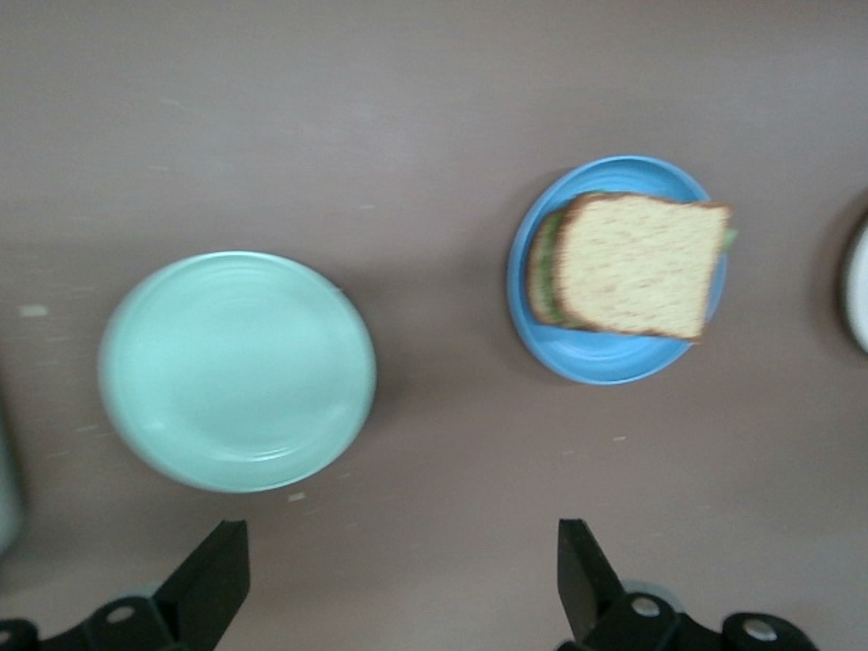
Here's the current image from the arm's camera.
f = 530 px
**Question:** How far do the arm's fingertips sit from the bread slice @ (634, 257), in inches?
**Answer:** Approx. 13.0 in

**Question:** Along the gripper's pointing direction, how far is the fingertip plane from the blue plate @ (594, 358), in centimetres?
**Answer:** Approx. 32.4 cm

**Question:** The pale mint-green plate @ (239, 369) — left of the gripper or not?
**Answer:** Yes

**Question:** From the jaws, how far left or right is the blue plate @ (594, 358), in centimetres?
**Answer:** 15.4 cm right

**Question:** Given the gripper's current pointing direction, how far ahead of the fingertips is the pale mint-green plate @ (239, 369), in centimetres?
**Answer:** Approx. 26.7 cm

